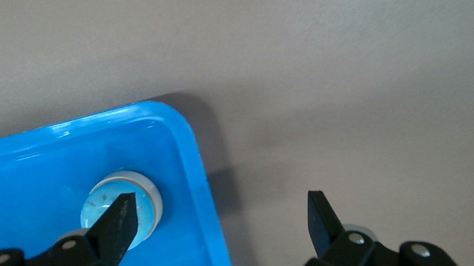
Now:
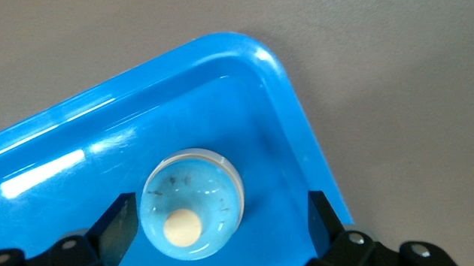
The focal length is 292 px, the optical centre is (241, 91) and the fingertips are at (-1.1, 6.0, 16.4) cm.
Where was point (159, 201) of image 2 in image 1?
[92, 211]
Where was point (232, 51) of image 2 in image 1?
[158, 116]
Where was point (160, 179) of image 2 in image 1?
[97, 195]
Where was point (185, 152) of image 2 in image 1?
[121, 174]
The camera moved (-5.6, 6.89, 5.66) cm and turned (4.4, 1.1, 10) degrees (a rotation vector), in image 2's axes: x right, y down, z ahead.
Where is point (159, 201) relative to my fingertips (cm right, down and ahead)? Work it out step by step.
In image 1: (92, 211)
Lens distortion: small
Without the rotation = (92, 211) rotated by (-4.4, -1.1, -10) degrees = (105, 266)
Disparity in y = 266 − 201 = 65 px
Pixels from centre = 266 − 91 = 175 px
Depth = (focal length × move down − pixels from centre × move ahead) / disparity = (292 × 6.89 − 175 × 5.66) / 65 = (2011.88 − 990.5) / 65 = 1021.38 / 65 = 15.7 cm
Right of the camera = (x − centre x) × depth / focal length = (159 − 241) × 15.7 / 292 = -4.4 cm
Down from the camera = (y − centre y) × depth / focal length = (201 − 91) × 15.7 / 292 = 5.9 cm
From the fingertips = (right, down, depth) − fingertips = (-4.4, 5.9, 15.7) − (-1.1, 6.0, 16.4) = (-3.3, -0.1, -0.7) cm
Between the fingers? maybe
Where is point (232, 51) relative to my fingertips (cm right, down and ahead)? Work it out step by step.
In image 1: (158, 116)
Lens distortion: small
Without the rotation = (158, 116) rotated by (-4.4, -1.1, -10) degrees = (159, 154)
Disparity in y = 154 − 51 = 103 px
Pixels from centre = 154 − 91 = 63 px
Depth = (focal length × move down − pixels from centre × move ahead) / disparity = (292 × 6.89 − 63 × 5.66) / 103 = (2011.88 − 356.58) / 103 = 1655.3 / 103 = 16.1 cm
Right of the camera = (x − centre x) × depth / focal length = (232 − 241) × 16.1 / 292 = -0.5 cm
Down from the camera = (y − centre y) × depth / focal length = (51 − 91) × 16.1 / 292 = -2.2 cm
From the fingertips = (right, down, depth) − fingertips = (-0.5, -2.2, 16.1) − (-1.1, 6.0, 16.4) = (0.6, -8.2, -0.3) cm
Between the fingers? no
